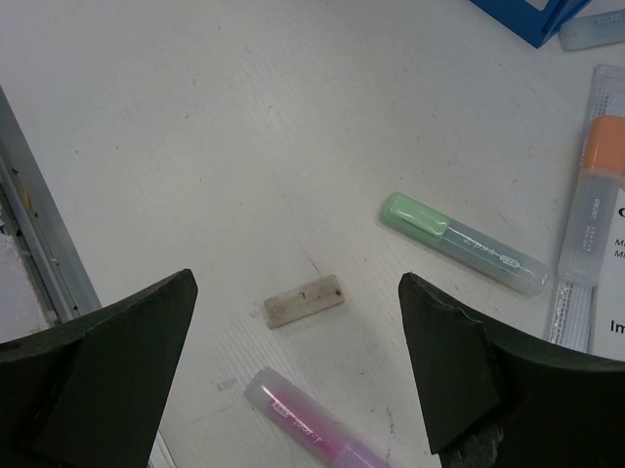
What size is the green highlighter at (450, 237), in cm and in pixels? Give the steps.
Actual span ~ 11.7 cm
Edge pixels: (384, 205), (544, 283)
Span in pixels = sqrt((544 - 384)**2 + (283 - 205)**2) = 178 px
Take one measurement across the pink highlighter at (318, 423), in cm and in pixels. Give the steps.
Actual span ~ 2.7 cm
Edge pixels: (301, 445), (328, 412)
Span in pixels = sqrt((328 - 301)**2 + (445 - 412)**2) = 43 px
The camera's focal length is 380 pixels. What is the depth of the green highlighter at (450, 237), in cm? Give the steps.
Distance = focal length * actual span / span in pixels = 380 * 11.7 / 178 = 25.0 cm
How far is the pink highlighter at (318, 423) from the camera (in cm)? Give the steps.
Distance = focal length * actual span / span in pixels = 380 * 2.7 / 43 = 23.9 cm
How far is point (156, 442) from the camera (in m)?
0.266
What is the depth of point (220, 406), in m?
0.267
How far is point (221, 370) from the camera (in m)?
0.272
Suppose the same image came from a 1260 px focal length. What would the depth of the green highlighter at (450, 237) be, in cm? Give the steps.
Distance = focal length * actual span / span in pixels = 1260 * 11.7 / 178 = 82.8 cm
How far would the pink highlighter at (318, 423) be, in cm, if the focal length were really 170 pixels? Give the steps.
Distance = focal length * actual span / span in pixels = 170 * 2.7 / 43 = 10.7 cm
